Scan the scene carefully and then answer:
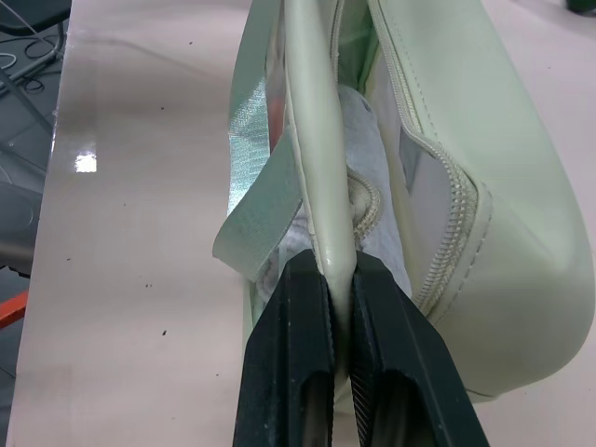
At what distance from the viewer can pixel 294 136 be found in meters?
0.09

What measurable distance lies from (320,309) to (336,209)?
2.5 cm

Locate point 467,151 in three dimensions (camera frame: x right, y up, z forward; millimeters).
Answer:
(49, 20, 103)

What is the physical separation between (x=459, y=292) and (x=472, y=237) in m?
0.01

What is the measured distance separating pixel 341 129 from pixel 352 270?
1.43 inches

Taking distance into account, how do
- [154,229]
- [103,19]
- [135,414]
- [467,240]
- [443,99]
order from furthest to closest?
1. [103,19]
2. [154,229]
3. [135,414]
4. [443,99]
5. [467,240]

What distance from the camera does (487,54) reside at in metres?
0.12

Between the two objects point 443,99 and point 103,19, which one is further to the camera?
point 103,19

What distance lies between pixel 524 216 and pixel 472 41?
71 mm

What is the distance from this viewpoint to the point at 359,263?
0.08 meters

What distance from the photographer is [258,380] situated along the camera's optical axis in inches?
2.39

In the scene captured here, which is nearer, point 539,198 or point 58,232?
point 539,198

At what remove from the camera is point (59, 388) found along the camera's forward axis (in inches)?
7.13

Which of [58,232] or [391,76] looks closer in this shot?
[391,76]

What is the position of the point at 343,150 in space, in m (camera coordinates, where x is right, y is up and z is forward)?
(0.012, 0.018, 0.091)

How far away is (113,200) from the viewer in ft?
0.80

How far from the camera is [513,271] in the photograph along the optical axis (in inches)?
3.27

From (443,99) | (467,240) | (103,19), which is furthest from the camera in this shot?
(103,19)

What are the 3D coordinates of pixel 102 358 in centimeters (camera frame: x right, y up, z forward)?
(-10.0, -7.1, 19.1)

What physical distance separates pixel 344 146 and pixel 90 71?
1.005ft

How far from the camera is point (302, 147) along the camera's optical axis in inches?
3.55

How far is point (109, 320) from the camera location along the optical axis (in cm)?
20.2
